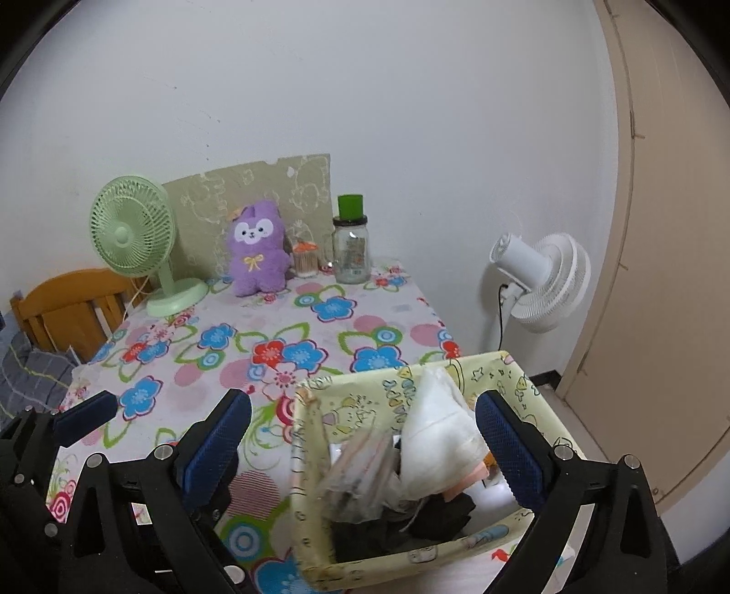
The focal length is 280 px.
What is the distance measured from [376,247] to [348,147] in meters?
0.268

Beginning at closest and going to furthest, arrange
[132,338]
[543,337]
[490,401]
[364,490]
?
[490,401], [364,490], [132,338], [543,337]

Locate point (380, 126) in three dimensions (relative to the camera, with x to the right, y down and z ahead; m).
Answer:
(0.041, -0.444, 0.562)

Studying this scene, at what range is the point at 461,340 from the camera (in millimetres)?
917

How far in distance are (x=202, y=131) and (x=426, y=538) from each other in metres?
0.819

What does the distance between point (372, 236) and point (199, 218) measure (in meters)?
0.453

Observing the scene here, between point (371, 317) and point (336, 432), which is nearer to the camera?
point (336, 432)

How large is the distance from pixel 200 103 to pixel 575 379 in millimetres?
1704

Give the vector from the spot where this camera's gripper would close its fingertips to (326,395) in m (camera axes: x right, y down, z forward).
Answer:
(-0.031, 0.032, 0.098)

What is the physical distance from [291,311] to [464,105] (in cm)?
66.5

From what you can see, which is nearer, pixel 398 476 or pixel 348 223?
pixel 398 476

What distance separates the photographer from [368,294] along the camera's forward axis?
1.826 feet

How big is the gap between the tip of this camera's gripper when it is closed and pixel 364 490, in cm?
7.9

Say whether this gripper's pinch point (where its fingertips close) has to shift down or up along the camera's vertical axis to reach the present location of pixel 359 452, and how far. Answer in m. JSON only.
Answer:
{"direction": "down", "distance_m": 0.066}

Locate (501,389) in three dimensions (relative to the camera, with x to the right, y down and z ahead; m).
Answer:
(0.130, 0.071, 0.234)

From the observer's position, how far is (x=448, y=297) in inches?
32.53

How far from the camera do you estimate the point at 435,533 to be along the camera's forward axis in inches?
6.10

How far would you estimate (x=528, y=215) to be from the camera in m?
0.725

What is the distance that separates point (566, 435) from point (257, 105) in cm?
77.2

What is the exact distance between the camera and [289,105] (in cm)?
50.5

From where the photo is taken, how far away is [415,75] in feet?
1.628

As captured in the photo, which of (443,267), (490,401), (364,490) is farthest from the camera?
(443,267)

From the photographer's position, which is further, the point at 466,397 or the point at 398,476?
the point at 466,397

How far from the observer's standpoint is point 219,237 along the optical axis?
63.5cm

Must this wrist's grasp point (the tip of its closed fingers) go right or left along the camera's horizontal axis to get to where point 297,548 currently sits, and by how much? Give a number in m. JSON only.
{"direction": "left", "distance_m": 0.036}

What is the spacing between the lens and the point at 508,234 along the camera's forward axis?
0.614 meters

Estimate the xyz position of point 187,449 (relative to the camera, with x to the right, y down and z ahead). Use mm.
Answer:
(-54, 42, 66)
